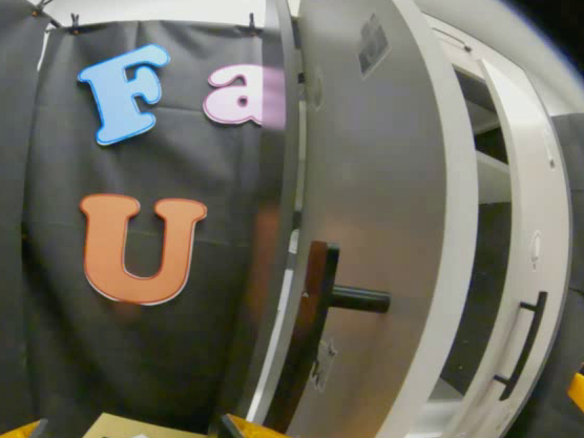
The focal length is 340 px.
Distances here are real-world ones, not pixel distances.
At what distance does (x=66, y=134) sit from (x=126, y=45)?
40.3cm

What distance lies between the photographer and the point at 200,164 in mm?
903

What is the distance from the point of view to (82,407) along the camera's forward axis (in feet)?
2.462

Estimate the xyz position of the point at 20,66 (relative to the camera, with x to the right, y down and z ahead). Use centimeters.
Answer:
(-70.3, -58.6, 67.6)

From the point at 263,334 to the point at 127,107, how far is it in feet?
2.773

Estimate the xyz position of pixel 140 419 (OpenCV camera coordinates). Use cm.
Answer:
(-42.3, 72.2, 80.3)

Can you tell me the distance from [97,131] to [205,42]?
50.5cm

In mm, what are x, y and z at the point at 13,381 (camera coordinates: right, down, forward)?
(-761, 530, 600)

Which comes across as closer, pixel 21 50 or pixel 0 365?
pixel 0 365

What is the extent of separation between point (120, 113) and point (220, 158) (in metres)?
0.329

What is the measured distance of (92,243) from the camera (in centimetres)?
78.8

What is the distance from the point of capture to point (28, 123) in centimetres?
73.0

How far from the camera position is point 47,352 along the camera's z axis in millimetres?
732

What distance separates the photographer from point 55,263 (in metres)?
0.760

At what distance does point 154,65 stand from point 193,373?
1076 millimetres

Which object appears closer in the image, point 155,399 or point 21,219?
point 21,219

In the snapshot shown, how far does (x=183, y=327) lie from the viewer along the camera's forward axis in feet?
2.803

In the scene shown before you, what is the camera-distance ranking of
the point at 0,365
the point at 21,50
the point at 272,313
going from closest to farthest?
the point at 272,313
the point at 0,365
the point at 21,50

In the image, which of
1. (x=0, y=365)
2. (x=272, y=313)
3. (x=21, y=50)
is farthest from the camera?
(x=21, y=50)

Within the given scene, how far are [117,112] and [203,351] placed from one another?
0.840m

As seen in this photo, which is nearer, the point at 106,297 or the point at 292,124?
the point at 292,124

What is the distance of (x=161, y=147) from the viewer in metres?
0.875

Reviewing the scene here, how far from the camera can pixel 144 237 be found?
2.779 ft
